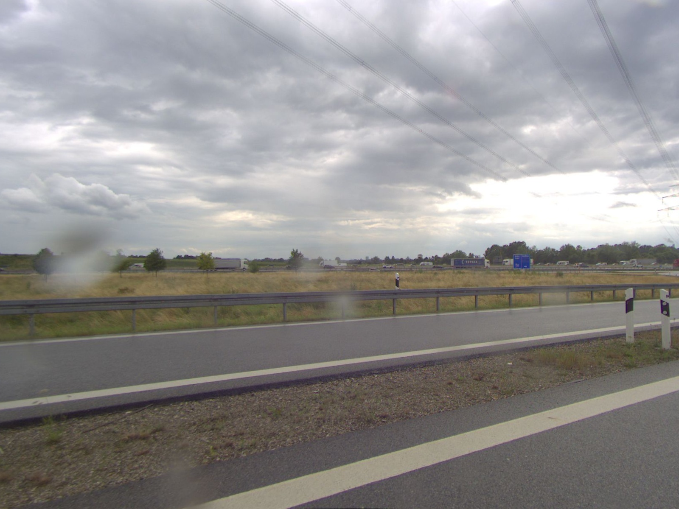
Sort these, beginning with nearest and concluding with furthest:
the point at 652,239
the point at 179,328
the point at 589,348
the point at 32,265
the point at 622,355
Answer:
the point at 622,355 → the point at 589,348 → the point at 652,239 → the point at 179,328 → the point at 32,265

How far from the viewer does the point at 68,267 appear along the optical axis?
225ft

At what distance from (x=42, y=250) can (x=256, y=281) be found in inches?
1868

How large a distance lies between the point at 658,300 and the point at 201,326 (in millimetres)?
9652

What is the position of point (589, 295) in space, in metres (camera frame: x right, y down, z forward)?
(12.21, 1.93, 19.87)

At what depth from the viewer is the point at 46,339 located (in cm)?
879

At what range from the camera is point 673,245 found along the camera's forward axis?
7443 mm

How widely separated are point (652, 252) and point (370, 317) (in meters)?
6.61

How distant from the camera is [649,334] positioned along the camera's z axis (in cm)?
760

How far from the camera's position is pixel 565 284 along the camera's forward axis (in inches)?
754

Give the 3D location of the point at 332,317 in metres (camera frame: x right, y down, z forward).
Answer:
(-0.17, 1.73, 11.90)

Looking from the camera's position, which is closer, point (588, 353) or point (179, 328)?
point (588, 353)

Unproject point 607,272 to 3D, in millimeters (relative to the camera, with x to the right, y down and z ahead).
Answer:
(5274, 342, 8000)

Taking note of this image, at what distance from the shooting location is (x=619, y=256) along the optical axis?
25.9 feet

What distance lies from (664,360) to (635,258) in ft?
6.05

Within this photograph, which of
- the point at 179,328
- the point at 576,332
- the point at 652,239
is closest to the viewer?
the point at 652,239

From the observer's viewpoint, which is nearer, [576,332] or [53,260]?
[576,332]

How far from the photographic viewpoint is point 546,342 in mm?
7304

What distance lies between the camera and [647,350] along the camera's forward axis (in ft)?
22.9

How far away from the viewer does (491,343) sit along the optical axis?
25.4ft

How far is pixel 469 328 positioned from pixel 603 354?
293 cm

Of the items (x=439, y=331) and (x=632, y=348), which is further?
(x=439, y=331)

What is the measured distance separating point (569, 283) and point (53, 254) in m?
82.0
